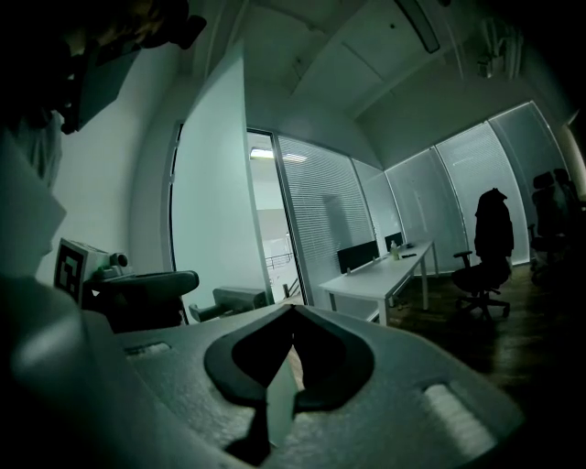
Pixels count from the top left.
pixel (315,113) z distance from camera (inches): 63.8
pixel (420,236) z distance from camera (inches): 78.6
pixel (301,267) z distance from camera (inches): 42.6
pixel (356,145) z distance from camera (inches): 79.2
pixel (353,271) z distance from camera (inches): 51.0
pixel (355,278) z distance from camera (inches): 42.5
